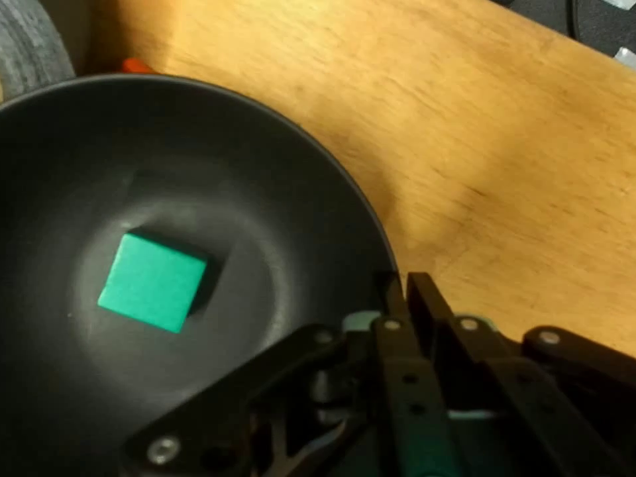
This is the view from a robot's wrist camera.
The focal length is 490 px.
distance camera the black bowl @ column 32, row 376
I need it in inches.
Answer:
about 7.4 in
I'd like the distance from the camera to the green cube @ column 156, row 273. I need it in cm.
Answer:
about 19.6 cm
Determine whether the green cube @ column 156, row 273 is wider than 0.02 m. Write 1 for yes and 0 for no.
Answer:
1
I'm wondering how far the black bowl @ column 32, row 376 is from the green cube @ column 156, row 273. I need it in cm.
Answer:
about 6.1 cm
